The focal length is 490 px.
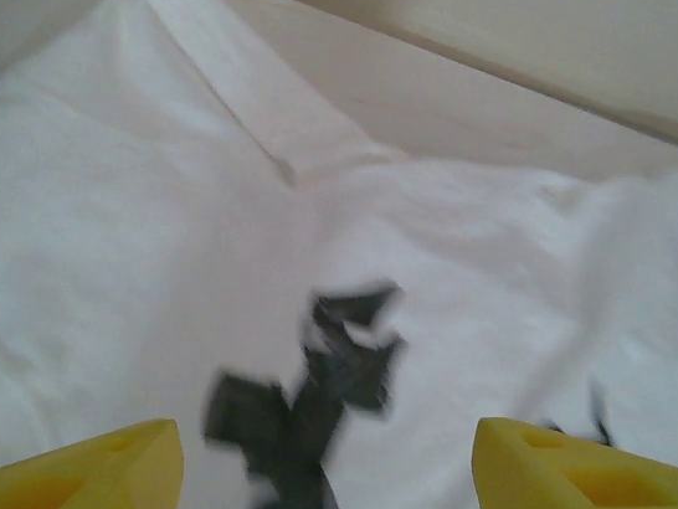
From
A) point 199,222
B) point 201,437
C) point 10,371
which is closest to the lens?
point 10,371

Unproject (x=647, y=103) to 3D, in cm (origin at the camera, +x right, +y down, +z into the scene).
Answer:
(30.2, -14.8, 48.7)

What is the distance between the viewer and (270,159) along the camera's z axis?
29.6 centimetres

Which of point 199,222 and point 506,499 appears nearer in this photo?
point 506,499

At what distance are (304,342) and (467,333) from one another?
4.57 inches

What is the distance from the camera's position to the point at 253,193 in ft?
0.93

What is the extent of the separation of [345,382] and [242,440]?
0.212 ft

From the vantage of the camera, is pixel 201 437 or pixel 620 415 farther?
pixel 620 415

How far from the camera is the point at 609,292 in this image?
401mm

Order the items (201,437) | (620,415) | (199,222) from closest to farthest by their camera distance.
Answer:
1. (201,437)
2. (199,222)
3. (620,415)

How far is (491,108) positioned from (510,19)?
67 millimetres

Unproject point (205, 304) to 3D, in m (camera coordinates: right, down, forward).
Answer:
(-0.070, 0.026, 0.253)

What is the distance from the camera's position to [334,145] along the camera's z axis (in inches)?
12.63

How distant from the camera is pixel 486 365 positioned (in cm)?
32.4

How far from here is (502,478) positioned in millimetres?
81

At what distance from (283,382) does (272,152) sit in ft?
0.45

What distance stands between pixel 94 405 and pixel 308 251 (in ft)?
0.45

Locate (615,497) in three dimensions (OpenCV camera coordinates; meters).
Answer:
(0.041, 0.036, 0.073)

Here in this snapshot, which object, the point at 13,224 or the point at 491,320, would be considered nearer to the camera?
the point at 13,224

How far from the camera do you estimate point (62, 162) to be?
9.51 inches

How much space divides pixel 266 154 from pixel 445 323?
6.13 inches

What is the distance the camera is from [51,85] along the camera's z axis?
250mm

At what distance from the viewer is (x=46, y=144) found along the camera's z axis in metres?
0.24
